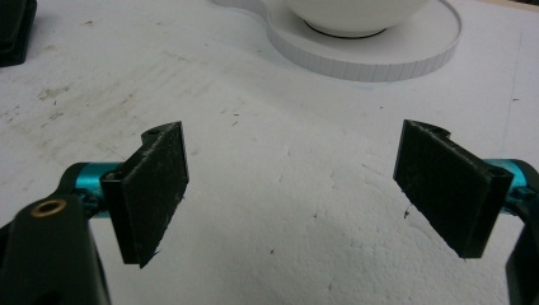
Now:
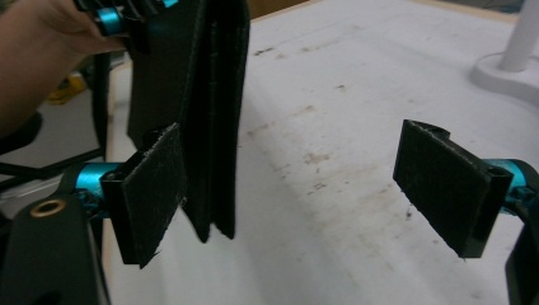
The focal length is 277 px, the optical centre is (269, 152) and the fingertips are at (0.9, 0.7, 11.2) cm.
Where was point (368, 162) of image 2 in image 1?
[111, 81]
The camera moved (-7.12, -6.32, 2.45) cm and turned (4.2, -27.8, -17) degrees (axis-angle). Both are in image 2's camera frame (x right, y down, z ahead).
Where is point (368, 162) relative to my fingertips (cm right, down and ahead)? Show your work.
Match in image 1: (111, 81)
Lens distortion: small
Corrected for the turn = (111, 81) rotated by (-4.2, 27.8, 17) degrees = (280, 90)
Parallax in x = 280 - 368 = -88 px
Pixels from centre = 280 - 269 = 11 px
Depth = (focal length × move right - pixels from centre × move ahead) / parallax = (277 × (-7.12) - 11 × 2.45) / (-88) = (-1972.24 - 26.95) / (-88) = -1999.19 / (-88) = 22.7 cm
Right of the camera = (x - centre x) × depth / focal length = (368 - 269) × 22.7 / 277 = 8.1 cm
Down from the camera = (y - centre y) × depth / focal length = (162 - 152) × 22.7 / 277 = 0.8 cm
From the fingertips = (right, down, depth) - fingertips = (8.1, 0.8, 22.7) - (0.9, 0.7, 11.2) = (7.2, 0.1, 11.5) cm
Would closing now pinch that exact spot? no
